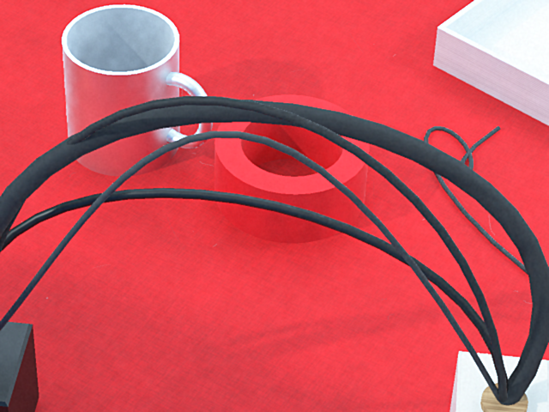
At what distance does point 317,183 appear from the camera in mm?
1248

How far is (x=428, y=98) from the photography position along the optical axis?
4.601ft

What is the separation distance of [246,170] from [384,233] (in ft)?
1.027

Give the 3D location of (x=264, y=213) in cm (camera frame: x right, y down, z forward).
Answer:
(-0.7, 0.5, 125.5)

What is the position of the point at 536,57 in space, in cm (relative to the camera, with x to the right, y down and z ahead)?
(21.7, -12.3, 144.3)

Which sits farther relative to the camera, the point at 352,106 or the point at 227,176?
the point at 352,106

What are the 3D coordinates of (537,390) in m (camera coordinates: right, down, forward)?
(0.161, 0.113, 1.064)

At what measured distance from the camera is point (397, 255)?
3.339ft

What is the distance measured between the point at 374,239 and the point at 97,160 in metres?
0.358

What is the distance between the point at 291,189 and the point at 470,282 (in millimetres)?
289

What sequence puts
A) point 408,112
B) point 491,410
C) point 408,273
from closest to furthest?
1. point 491,410
2. point 408,273
3. point 408,112

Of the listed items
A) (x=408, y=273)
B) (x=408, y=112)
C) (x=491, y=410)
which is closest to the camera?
(x=491, y=410)

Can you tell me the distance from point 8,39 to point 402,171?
1.165ft

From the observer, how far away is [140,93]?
1.270 meters

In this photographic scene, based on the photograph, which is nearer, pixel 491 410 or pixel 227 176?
pixel 491 410

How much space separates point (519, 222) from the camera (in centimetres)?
101.8

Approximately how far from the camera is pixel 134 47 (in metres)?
1.341

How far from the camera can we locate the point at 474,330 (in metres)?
1.210

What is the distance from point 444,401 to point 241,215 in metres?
0.215

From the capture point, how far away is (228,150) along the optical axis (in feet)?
4.172

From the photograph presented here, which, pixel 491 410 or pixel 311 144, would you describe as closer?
pixel 491 410

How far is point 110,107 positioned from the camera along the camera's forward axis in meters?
1.275

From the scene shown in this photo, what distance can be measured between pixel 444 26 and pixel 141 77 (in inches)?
11.16
